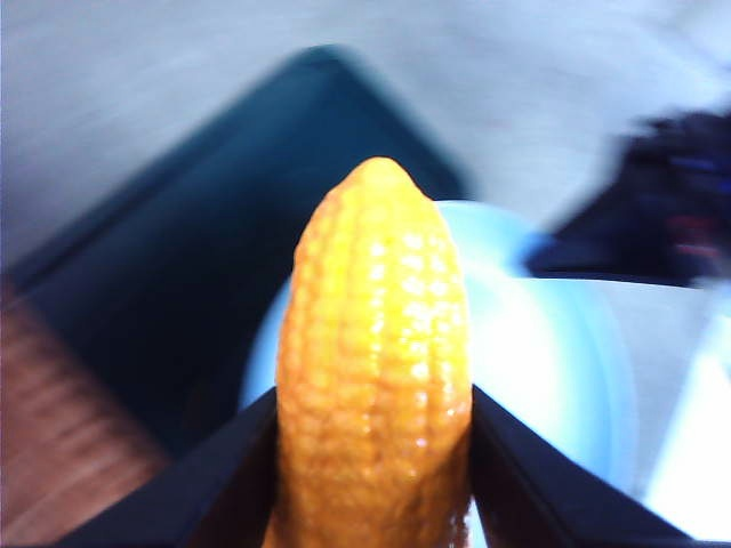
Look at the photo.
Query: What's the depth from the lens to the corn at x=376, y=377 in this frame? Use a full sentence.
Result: The camera is separated from the corn at x=376, y=377 by 8.6 centimeters.
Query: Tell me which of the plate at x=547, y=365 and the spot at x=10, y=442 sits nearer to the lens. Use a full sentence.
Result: In this photo, of the plate at x=547, y=365 and the spot at x=10, y=442, the one closer to the camera is the spot at x=10, y=442.
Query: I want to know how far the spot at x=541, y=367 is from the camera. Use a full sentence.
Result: From where the picture was taken, the spot at x=541, y=367 is about 36.2 centimeters away.
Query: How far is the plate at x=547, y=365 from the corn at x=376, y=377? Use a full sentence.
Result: The segment joining the plate at x=547, y=365 and the corn at x=376, y=377 has a length of 30.8 centimeters.
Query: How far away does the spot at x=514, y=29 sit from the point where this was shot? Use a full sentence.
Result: Seen from the camera, the spot at x=514, y=29 lies at a depth of 46.6 centimeters.
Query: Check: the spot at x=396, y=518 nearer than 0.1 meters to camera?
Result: yes
